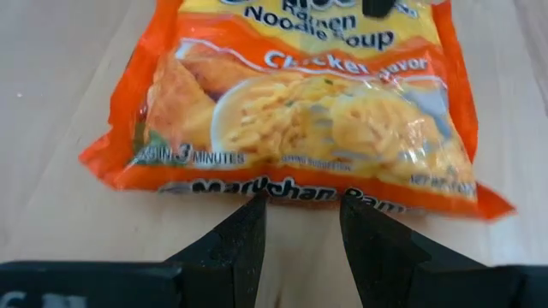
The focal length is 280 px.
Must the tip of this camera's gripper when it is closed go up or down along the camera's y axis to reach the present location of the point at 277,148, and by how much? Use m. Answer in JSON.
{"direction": "up", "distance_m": 0.022}

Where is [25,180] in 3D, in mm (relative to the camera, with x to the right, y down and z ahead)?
(-99, 9, 108)

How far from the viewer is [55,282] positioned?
0.118 feet

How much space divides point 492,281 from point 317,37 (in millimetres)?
106

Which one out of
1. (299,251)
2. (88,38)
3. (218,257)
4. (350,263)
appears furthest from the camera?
(88,38)

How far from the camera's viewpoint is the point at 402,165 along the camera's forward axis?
0.100 metres

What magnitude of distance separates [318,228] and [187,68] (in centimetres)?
8.3

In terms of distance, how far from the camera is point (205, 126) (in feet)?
0.312

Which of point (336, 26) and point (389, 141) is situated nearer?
point (389, 141)

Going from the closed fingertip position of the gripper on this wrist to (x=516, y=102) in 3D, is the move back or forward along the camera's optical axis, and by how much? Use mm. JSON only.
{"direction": "forward", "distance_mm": 49}

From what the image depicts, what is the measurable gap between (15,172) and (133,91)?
0.058 metres

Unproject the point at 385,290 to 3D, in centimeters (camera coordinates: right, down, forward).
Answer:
(2.8, 3.4, 7.0)

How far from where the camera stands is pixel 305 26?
0.392 ft

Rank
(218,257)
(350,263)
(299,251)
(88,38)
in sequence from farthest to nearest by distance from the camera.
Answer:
1. (88,38)
2. (299,251)
3. (350,263)
4. (218,257)

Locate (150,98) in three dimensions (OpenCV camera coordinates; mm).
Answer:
(-46, -21, 100)

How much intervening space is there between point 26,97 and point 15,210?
0.167 feet

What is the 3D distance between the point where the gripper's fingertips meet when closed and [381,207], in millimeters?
32

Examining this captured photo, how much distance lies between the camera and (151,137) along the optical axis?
94 mm

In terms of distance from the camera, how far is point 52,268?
0.035 metres

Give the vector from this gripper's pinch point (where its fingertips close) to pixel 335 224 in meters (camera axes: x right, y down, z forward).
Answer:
(0.016, 0.011, 0.011)

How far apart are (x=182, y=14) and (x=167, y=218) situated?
0.082 m

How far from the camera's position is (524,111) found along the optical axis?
15.8 cm

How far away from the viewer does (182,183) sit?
0.096 metres

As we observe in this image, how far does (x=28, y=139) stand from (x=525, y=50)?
0.274 m

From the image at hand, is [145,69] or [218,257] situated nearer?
[218,257]

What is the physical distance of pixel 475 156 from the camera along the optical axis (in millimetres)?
148

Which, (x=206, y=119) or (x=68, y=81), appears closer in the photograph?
(x=206, y=119)
